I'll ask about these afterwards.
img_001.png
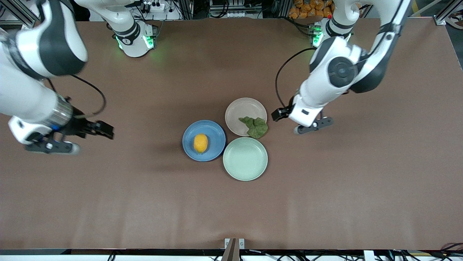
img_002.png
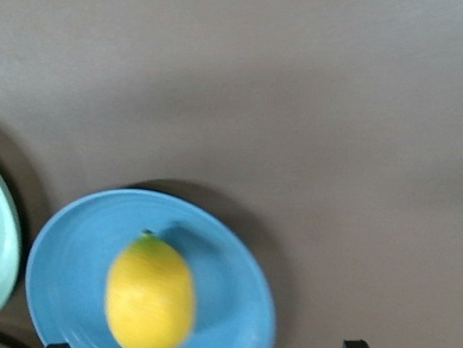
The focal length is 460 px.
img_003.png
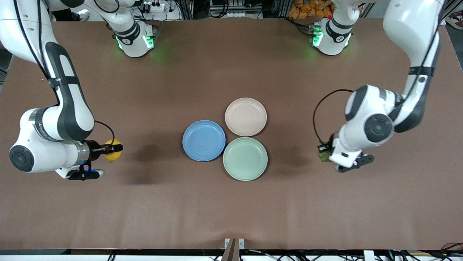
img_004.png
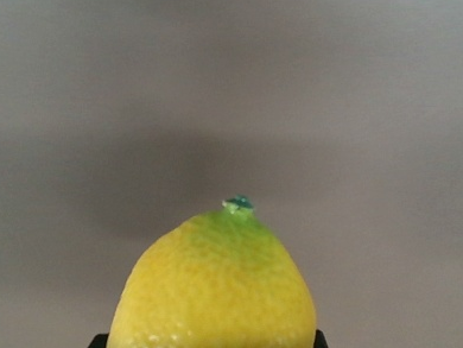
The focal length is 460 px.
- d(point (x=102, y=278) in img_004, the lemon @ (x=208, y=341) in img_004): 0.245m
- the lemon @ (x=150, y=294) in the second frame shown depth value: 0.306m
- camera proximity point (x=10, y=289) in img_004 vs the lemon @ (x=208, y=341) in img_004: the lemon @ (x=208, y=341) in img_004
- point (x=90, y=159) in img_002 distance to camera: 0.357m
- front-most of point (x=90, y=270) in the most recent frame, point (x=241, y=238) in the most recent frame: point (x=241, y=238) in the most recent frame
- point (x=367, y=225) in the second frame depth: 0.326m
